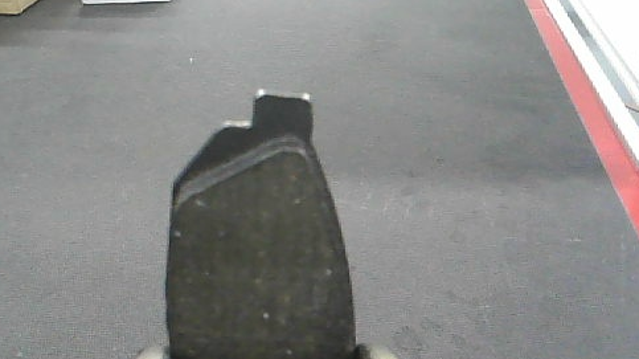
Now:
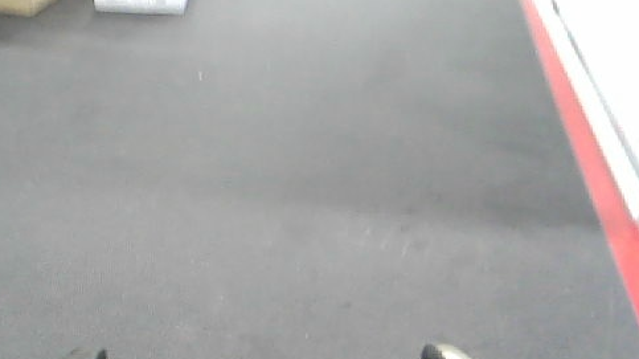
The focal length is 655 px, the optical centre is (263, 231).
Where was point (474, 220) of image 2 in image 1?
[476, 178]
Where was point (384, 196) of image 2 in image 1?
[383, 162]
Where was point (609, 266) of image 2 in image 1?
[617, 214]
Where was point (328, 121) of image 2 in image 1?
[323, 93]
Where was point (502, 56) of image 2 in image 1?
[495, 19]
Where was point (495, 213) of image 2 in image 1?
[498, 170]
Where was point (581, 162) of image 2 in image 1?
[582, 115]
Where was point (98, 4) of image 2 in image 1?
out of view
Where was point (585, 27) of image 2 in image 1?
out of view
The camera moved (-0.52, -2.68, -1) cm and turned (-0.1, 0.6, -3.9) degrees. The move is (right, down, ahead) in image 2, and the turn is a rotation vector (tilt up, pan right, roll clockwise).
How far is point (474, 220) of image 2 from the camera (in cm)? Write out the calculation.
Same point in image 1: (476, 178)
Lens distortion: small
Without the rotation = (476, 178) rotated by (0.1, -0.6, 3.9) degrees = (472, 191)
Shift in y = 191 - 220 = -29 px
Pixels from centre = 191 - 231 = -40 px
Depth = (focal length · move down - pixels from centre · move ahead) / shift = (655 · (-2.68) - (-40) · (-1)) / (-29) = (-1755.4 - 40) / (-29) = -1795.4 / (-29) = 61.9 cm
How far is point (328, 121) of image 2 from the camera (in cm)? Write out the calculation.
Same point in image 1: (323, 93)
Lens distortion: small
Without the rotation = (323, 93) rotated by (0.1, -0.6, 3.9) degrees = (325, 96)
Shift in y = 96 - 121 = -25 px
Pixels from centre = 96 - 231 = -135 px
Depth = (focal length · move down - pixels from centre · move ahead) / shift = (655 · (-2.68) - (-135) · (-1)) / (-25) = (-1755.4 - 135) / (-25) = -1890.4 / (-25) = 75.6 cm
